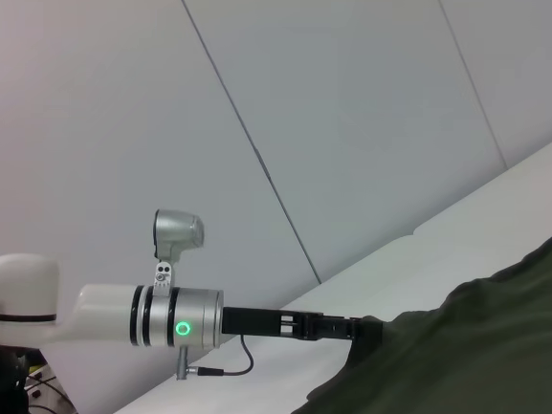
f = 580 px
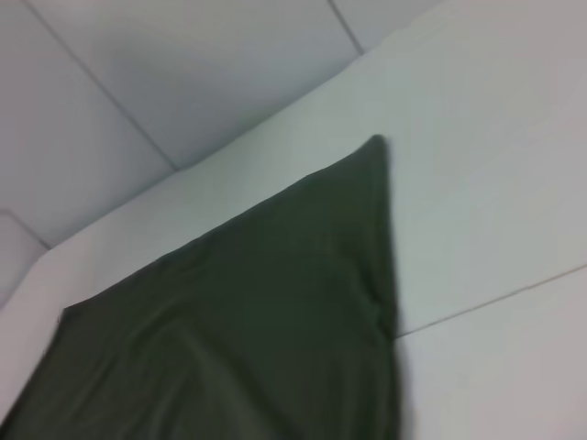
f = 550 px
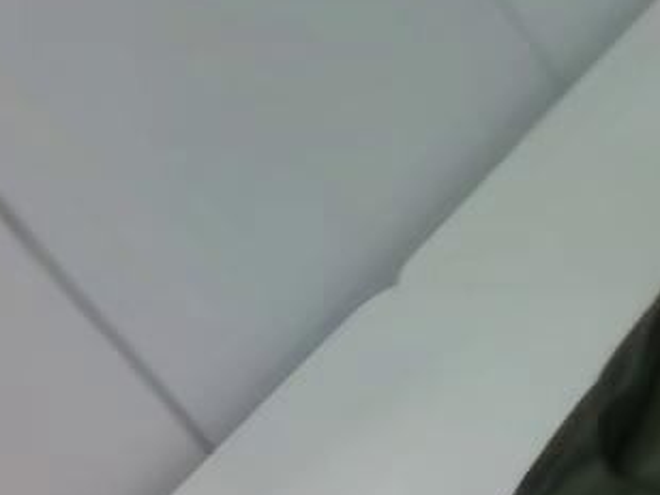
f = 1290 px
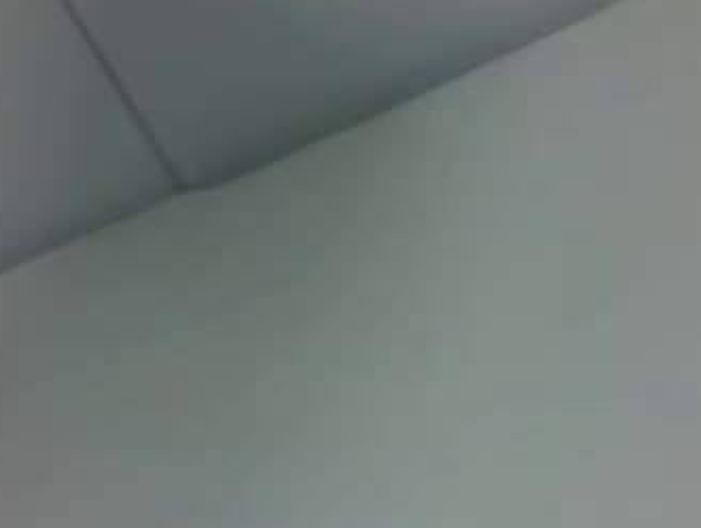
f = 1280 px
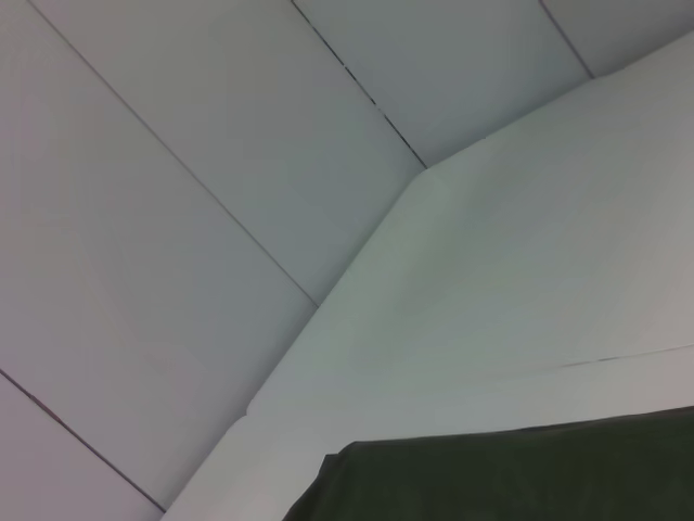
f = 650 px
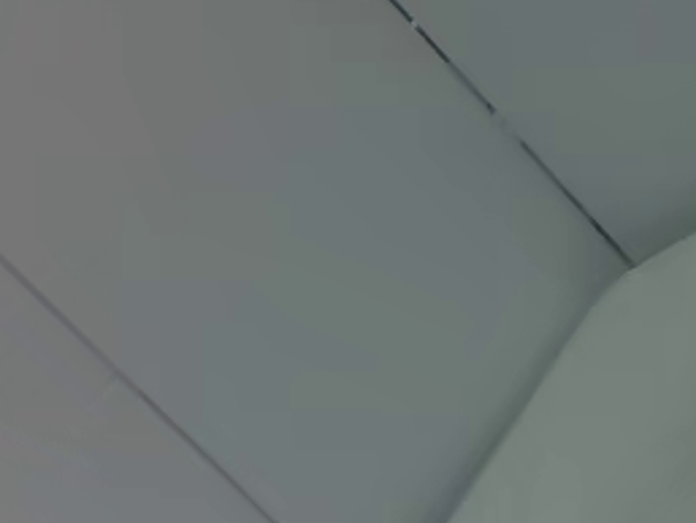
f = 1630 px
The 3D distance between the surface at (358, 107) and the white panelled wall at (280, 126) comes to 7.0 centimetres.
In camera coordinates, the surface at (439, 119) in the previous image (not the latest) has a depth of 117.1 centimetres.
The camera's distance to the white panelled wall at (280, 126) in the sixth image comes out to 115.9 centimetres.
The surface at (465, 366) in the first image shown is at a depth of 49.2 centimetres.
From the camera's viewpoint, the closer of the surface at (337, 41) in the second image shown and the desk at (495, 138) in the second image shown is the desk at (495, 138) in the second image shown.
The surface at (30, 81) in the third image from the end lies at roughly 96.9 centimetres from the camera.
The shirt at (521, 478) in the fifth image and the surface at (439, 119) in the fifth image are 83.3 centimetres apart.
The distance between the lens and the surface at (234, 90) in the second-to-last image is 106.8 centimetres.
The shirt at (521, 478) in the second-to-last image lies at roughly 44.0 centimetres from the camera.
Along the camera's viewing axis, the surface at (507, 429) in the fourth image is 49.9 centimetres out.
